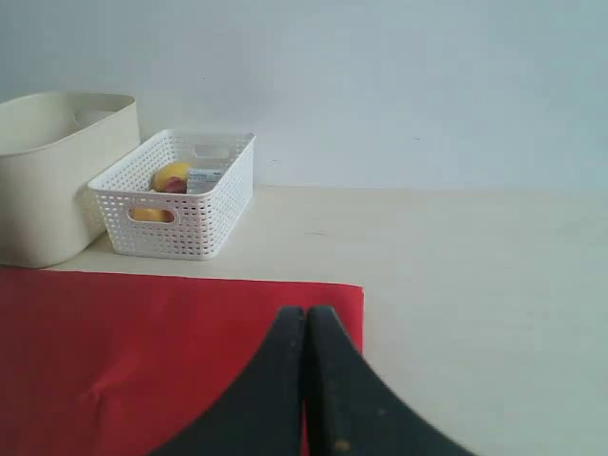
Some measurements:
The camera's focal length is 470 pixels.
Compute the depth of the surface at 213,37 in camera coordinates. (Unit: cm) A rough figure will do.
It's 62 cm away.
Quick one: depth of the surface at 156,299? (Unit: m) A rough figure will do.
Looks like 0.47 m.
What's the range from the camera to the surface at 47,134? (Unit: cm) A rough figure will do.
69 cm, roughly.
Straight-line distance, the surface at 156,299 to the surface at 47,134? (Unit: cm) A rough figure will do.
That's roughly 38 cm.
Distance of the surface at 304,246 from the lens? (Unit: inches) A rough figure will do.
It's roughly 23 in from the lens.
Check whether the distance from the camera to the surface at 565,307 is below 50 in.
Yep.
